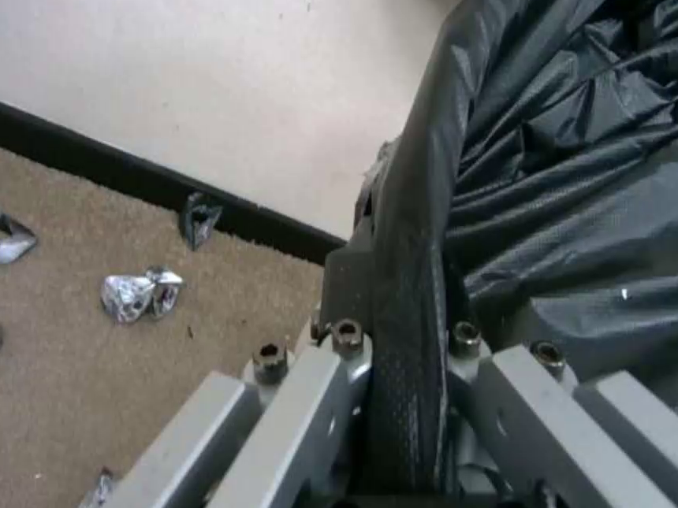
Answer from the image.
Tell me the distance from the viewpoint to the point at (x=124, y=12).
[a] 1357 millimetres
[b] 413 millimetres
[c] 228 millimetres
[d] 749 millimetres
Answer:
b
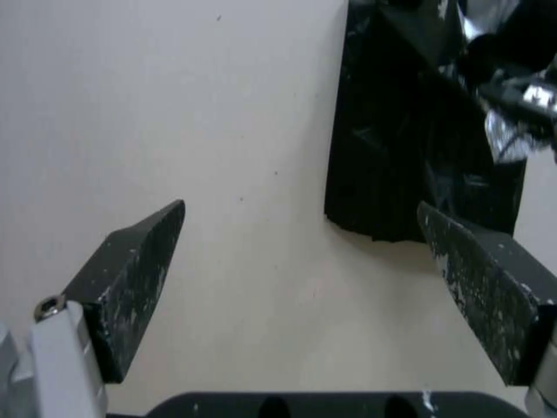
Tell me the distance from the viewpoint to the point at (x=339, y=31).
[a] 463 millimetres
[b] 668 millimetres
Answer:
a
